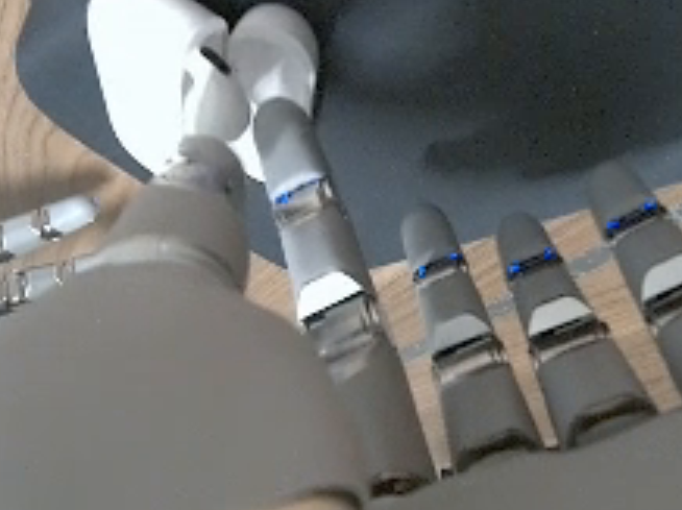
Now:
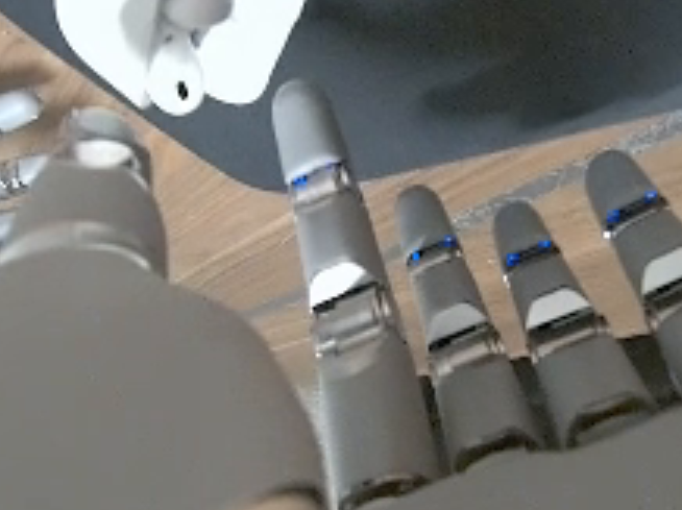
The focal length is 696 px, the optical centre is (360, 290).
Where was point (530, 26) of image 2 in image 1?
[535, 105]
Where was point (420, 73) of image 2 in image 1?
[437, 156]
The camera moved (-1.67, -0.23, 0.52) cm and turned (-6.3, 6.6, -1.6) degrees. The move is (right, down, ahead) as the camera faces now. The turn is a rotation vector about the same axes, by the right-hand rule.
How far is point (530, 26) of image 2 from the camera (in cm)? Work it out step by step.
In image 1: (535, 105)
Lens distortion: small, but non-square pixels can throw off triangulation
Estimated depth ≈ 18.0 cm
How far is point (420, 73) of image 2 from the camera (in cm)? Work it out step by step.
In image 1: (437, 156)
Lens distortion: small, but non-square pixels can throw off triangulation
Estimated depth ≈ 20.1 cm
